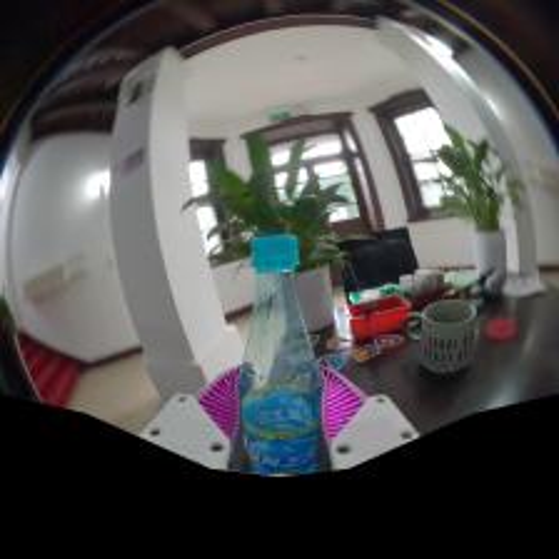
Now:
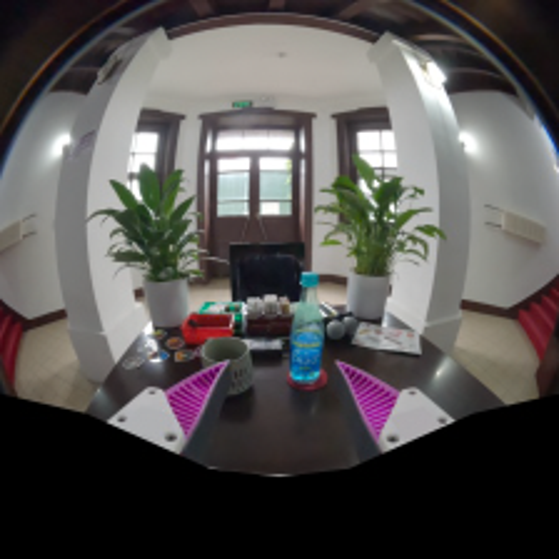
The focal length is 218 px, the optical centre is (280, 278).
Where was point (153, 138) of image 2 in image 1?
[200, 166]
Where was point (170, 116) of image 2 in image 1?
[211, 142]
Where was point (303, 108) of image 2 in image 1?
[338, 108]
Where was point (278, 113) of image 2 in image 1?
[316, 119]
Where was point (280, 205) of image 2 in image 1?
[347, 209]
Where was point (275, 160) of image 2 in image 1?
[329, 165]
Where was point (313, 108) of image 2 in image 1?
[347, 106]
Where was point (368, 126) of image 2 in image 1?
[402, 111]
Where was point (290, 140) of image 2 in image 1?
[337, 143]
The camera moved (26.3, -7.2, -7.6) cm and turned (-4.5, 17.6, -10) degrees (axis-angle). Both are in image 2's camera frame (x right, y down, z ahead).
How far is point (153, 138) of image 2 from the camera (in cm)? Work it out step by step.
In image 1: (200, 166)
Lens distortion: too large to triangulate
Depth ≈ 266.4 cm
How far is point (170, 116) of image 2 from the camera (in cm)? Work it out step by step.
In image 1: (211, 142)
Lens distortion: too large to triangulate
Depth ≈ 247.0 cm
